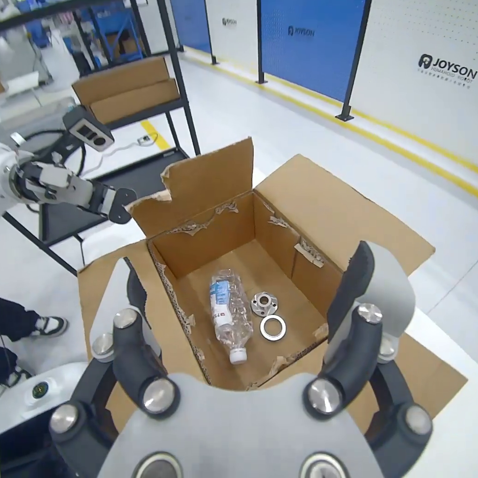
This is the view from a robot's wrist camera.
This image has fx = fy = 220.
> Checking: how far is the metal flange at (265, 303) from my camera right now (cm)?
About 46.0 cm.
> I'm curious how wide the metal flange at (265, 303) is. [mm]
About 55 mm.
